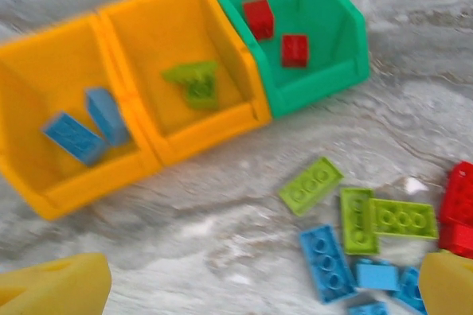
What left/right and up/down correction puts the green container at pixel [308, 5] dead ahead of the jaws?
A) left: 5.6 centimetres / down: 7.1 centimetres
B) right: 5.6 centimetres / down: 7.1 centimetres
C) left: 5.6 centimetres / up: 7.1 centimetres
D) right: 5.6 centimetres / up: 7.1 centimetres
D)

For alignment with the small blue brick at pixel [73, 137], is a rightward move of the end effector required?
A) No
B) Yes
A)

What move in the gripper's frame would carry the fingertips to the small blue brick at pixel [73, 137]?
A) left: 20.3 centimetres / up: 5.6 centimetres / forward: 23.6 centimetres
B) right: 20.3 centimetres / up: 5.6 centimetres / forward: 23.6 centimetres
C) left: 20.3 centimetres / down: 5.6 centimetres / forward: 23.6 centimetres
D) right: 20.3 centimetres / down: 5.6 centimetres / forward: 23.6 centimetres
C)

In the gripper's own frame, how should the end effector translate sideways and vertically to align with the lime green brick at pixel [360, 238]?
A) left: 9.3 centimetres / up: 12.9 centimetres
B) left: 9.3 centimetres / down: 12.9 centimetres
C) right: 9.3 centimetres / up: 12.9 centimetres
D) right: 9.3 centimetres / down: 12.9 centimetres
D)

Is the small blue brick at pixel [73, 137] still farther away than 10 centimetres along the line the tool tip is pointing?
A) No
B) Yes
B)

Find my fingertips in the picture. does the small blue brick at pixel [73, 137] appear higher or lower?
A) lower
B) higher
B)

